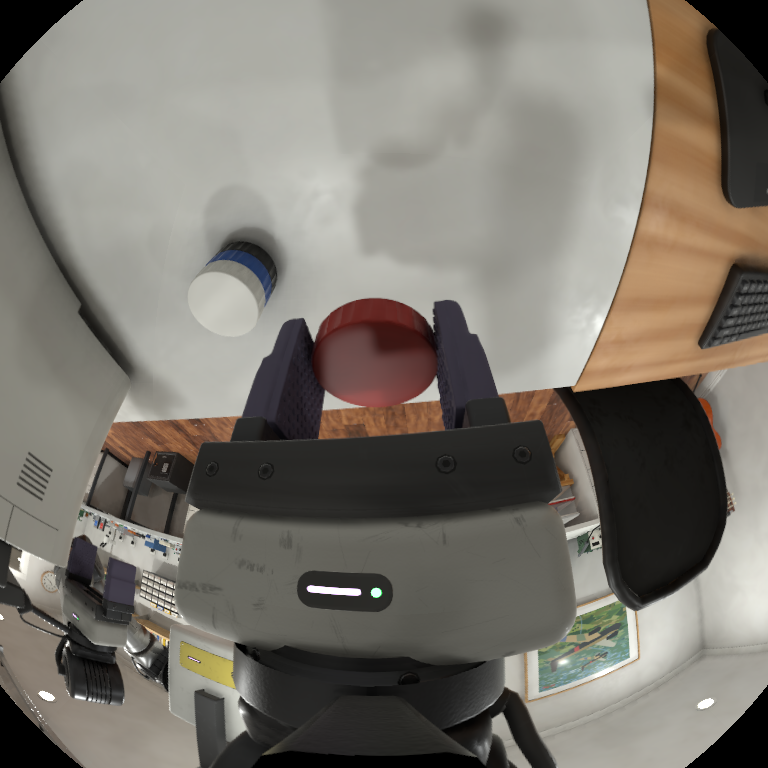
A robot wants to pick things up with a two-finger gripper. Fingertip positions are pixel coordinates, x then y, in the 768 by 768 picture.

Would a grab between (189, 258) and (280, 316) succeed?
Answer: Yes

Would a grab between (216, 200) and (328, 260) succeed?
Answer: No

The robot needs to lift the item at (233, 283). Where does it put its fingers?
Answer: [[199, 254], [277, 309]]

